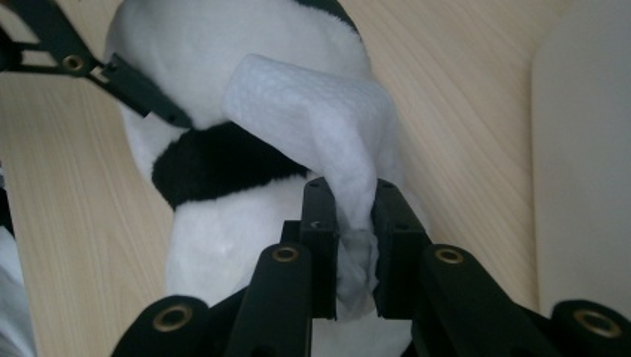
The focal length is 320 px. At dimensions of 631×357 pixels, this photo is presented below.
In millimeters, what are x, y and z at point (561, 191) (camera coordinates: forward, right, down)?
(192, 147, 8)

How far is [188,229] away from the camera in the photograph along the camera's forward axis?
120 millimetres

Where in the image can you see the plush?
[223,60]

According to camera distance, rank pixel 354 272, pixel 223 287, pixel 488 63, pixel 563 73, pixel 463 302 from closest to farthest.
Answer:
pixel 463 302 → pixel 354 272 → pixel 223 287 → pixel 563 73 → pixel 488 63

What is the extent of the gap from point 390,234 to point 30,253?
0.296 m

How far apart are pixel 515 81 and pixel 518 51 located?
0.031m

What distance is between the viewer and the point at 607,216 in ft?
0.504

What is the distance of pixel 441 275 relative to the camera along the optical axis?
0.201 feet

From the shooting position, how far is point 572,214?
0.180 metres

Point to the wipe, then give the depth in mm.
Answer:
[313, 112], 90 mm

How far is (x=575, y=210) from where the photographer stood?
0.177 meters

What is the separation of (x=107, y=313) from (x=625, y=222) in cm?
30.7

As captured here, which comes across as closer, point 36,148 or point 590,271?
point 590,271

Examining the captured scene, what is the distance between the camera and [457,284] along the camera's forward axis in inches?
2.31

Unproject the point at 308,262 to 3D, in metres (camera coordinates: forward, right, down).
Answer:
(0.065, -0.001, 0.017)

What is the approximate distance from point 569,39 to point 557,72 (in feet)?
0.066

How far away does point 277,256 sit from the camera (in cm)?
6.7

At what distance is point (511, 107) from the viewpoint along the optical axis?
254 millimetres

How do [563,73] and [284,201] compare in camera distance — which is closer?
[284,201]
